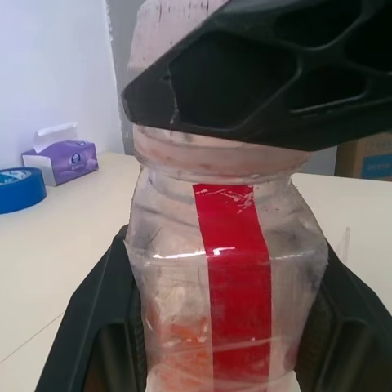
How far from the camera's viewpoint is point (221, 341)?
0.063 metres

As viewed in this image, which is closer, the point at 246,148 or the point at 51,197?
the point at 246,148

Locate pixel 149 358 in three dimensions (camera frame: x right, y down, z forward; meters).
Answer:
(-0.010, 0.035, 0.068)

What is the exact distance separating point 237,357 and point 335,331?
19 millimetres

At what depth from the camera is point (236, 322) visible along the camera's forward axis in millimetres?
61

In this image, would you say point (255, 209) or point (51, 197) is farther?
point (51, 197)

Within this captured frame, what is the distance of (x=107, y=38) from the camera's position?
78.5cm

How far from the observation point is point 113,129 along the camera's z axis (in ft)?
2.751

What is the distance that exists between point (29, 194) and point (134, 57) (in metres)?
0.533

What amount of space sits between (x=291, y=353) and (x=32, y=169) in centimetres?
60.4

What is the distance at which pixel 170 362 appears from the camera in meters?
0.067

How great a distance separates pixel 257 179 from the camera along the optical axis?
61 mm

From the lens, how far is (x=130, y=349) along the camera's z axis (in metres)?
0.060

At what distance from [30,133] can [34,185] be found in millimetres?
164

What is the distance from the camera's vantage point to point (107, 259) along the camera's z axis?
0.235ft

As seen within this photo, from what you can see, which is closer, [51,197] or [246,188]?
[246,188]

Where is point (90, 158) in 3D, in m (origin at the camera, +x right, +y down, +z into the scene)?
(-0.222, -0.080, 0.670)

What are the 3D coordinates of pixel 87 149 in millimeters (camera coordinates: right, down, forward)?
(-225, -98, 663)

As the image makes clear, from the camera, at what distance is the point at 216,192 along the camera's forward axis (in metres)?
0.062

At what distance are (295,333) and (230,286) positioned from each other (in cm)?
1.9

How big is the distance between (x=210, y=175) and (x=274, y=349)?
3.8cm
